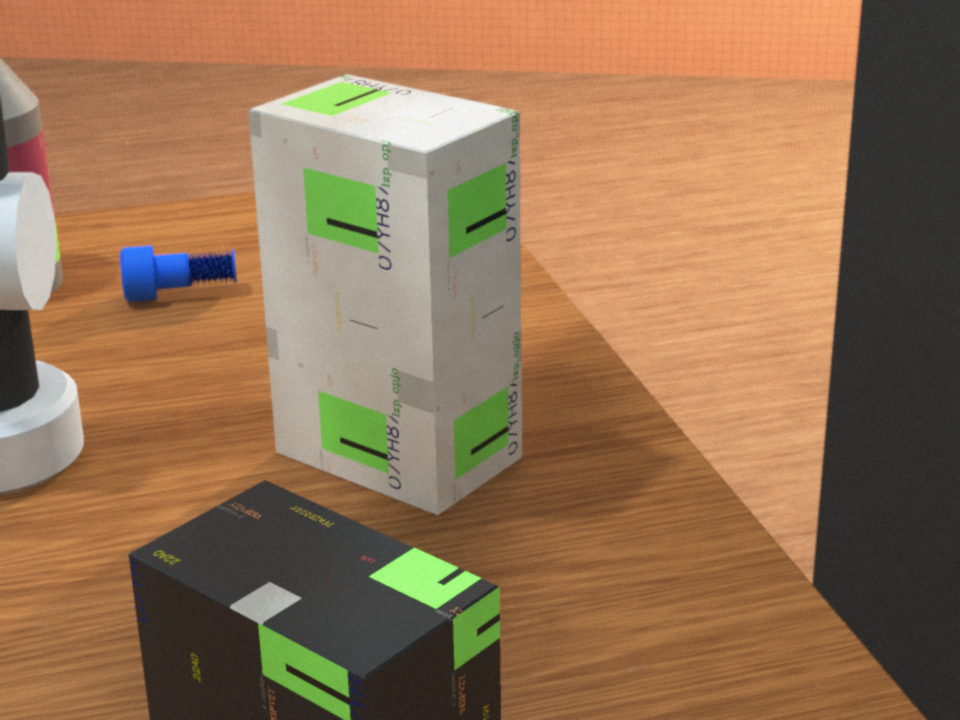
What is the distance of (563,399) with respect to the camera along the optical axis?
839 mm

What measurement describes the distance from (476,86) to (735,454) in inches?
61.38

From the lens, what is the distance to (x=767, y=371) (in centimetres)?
222.4

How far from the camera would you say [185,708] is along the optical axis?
23.12 inches

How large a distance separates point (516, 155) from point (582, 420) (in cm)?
15.9

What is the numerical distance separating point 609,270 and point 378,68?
117.1 cm

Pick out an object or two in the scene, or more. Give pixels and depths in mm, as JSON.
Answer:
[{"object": "bolt", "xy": [169, 271], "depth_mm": 946}]

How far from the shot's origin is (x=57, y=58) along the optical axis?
3.633 meters

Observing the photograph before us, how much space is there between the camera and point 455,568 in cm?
56.3

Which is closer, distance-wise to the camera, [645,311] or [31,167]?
[31,167]

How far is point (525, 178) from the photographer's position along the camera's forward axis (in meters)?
2.906

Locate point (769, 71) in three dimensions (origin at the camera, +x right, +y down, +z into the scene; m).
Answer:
(0.589, -0.587, 3.410)

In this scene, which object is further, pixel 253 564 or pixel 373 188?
pixel 373 188

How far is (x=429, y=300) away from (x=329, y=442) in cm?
10.7

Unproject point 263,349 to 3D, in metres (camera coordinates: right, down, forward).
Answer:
(-0.116, -0.006, 0.897)

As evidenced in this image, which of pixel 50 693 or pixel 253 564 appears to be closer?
pixel 253 564

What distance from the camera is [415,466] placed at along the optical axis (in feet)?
2.421

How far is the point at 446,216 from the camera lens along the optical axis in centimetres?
68.8
